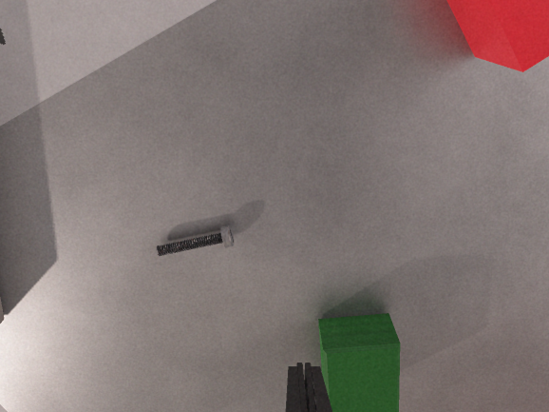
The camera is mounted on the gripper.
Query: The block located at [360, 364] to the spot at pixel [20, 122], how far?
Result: Just about 14.2 centimeters.
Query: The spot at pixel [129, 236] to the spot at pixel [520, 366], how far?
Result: Just about 16.6 centimeters.
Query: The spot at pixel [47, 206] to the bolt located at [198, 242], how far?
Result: Just about 5.4 centimeters.
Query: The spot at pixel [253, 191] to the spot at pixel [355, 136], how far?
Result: Just about 3.9 centimeters.
